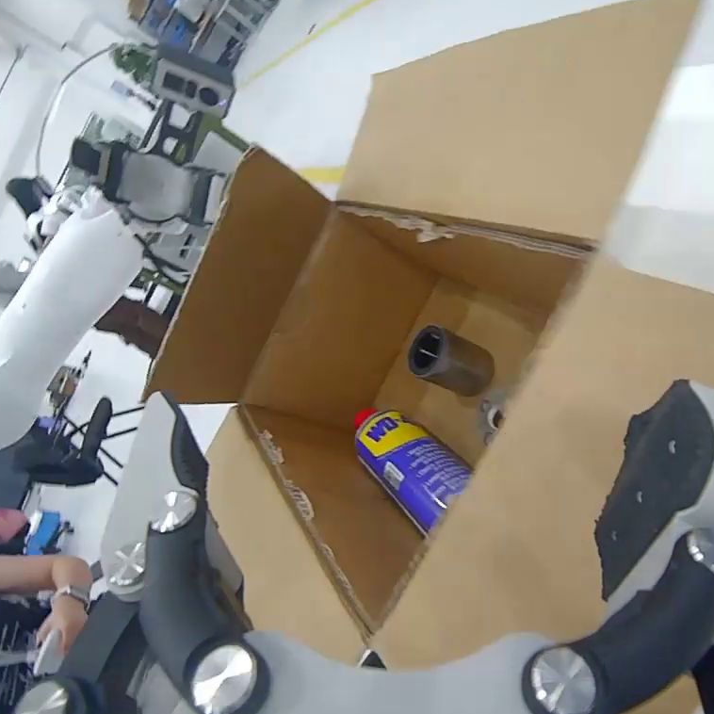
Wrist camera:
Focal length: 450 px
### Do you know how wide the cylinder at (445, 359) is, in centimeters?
4.8 centimeters

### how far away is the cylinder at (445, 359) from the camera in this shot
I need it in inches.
15.5 inches

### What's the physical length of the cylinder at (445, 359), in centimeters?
8.3 centimeters

